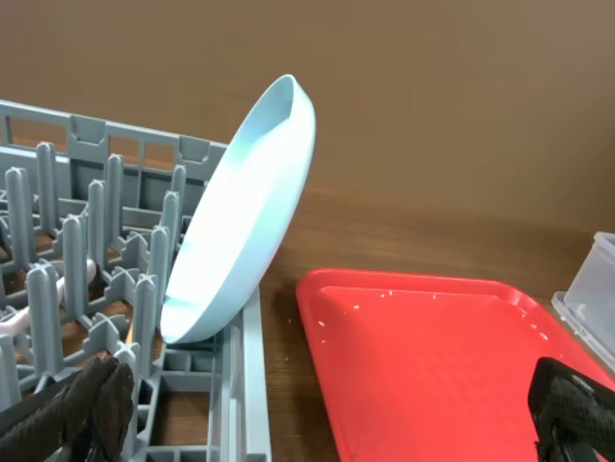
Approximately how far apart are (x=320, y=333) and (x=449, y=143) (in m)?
0.415

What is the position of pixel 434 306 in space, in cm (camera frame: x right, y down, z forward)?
(13.7, 8.0, 43.8)

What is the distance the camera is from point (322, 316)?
15.07 inches

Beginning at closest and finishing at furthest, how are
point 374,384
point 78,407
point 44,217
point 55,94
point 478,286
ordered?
point 78,407 < point 374,384 < point 44,217 < point 478,286 < point 55,94

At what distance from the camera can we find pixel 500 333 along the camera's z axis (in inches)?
16.81

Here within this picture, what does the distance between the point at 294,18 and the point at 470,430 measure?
485 millimetres

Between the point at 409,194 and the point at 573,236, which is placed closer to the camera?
the point at 409,194

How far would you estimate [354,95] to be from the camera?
57.9cm

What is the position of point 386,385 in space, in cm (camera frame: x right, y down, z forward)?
(6.3, 12.3, 32.8)

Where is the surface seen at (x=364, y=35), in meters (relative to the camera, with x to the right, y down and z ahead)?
(0.075, -0.255, 0.538)

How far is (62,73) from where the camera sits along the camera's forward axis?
1.685 ft

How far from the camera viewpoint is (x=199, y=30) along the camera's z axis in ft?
1.666

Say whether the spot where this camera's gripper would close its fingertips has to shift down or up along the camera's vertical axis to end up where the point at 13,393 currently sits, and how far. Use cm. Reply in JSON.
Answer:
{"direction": "down", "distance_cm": 4.1}

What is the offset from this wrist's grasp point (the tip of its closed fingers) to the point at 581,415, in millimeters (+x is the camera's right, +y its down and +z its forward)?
(46, 0, -22)

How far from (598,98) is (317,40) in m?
0.468

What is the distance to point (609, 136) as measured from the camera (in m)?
0.678

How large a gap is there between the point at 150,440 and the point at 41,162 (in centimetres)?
23.5

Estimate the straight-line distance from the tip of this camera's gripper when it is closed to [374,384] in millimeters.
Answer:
253

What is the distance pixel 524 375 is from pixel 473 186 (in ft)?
1.268

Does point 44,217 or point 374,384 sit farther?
point 44,217

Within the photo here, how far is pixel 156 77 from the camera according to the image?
0.531m

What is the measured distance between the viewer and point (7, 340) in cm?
18.8

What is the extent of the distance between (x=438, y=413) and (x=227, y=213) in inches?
8.97

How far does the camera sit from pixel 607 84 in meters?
0.627

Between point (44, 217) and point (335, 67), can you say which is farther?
point (335, 67)

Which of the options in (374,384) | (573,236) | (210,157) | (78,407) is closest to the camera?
(78,407)

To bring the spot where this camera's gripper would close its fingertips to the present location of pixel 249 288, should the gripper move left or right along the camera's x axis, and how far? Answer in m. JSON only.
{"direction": "left", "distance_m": 0.033}
